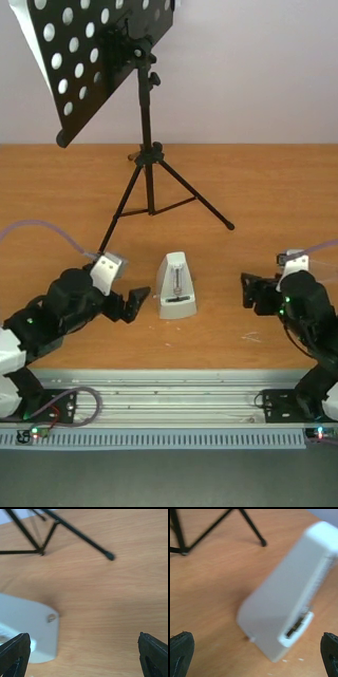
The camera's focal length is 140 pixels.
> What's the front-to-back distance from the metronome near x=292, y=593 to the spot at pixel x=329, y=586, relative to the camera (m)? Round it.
About 0.22 meters.
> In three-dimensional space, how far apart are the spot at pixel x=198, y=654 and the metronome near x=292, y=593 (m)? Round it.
About 0.18 meters.
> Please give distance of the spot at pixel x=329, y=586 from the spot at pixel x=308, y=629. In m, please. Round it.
About 0.16 meters.
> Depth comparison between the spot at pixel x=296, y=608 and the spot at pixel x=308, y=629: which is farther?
The spot at pixel x=308, y=629.
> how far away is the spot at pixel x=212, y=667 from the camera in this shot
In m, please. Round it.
About 0.21 meters.
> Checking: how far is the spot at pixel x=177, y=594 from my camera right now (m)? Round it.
About 0.27 meters.
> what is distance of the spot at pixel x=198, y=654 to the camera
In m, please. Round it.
About 0.22 meters.
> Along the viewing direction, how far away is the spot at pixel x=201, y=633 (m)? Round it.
About 0.24 meters.
